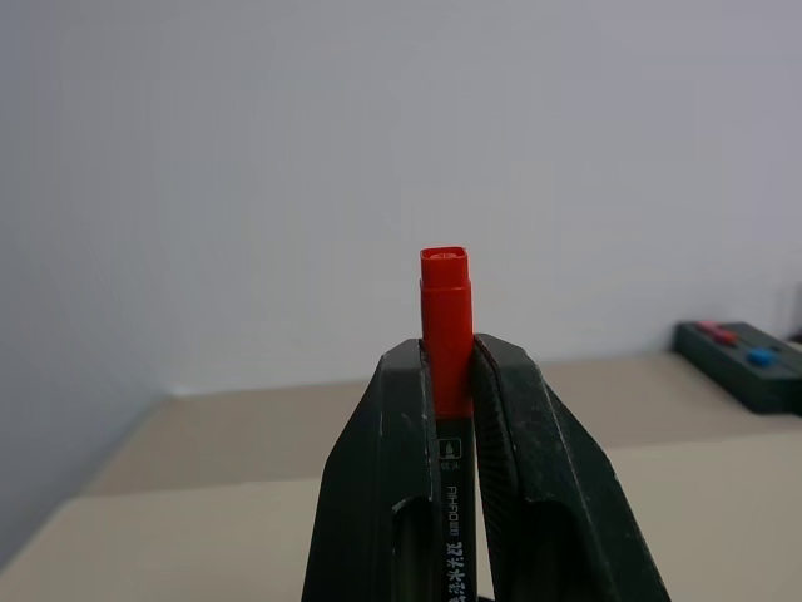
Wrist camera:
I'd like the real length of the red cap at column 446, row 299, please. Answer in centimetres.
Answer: roughly 3.3 cm
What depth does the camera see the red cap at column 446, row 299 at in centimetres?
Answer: roughly 9.3 cm
